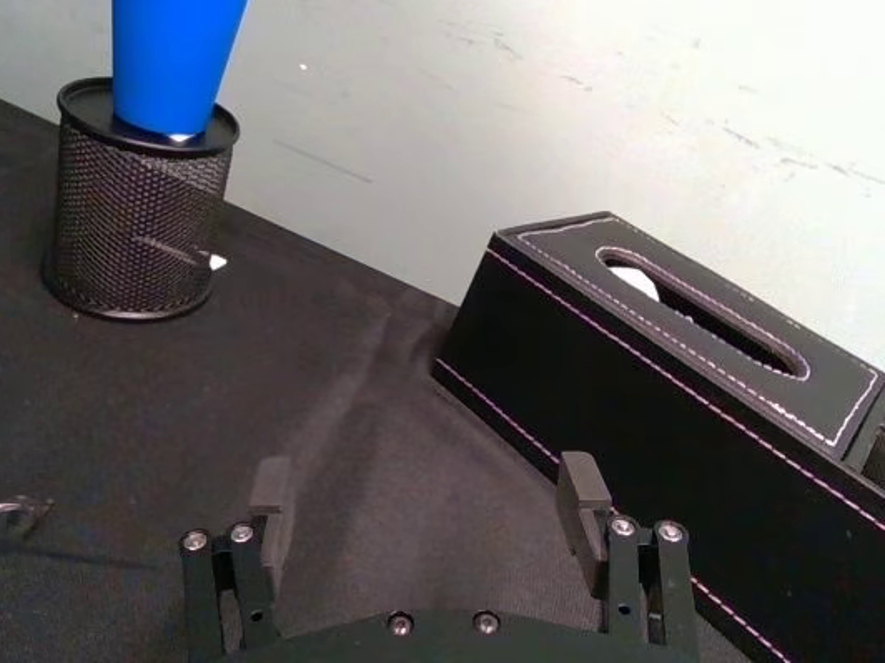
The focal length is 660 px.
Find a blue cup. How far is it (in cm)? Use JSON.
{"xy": [177, 25], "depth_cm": 27.1}
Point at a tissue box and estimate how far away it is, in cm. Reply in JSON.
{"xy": [679, 414], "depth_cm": 27.7}
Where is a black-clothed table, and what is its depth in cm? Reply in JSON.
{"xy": [346, 396], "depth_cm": 33.2}
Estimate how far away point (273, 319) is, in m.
0.369
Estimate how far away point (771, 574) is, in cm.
26.3
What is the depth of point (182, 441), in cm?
27.5
